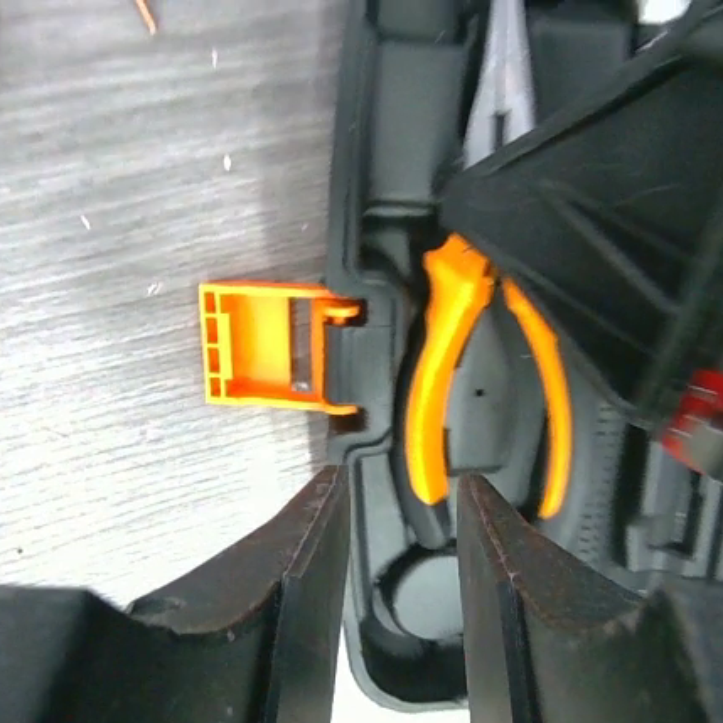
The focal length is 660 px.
> Give me the fingertip distance to the black plastic tool case @ (639, 518).
4.9 in
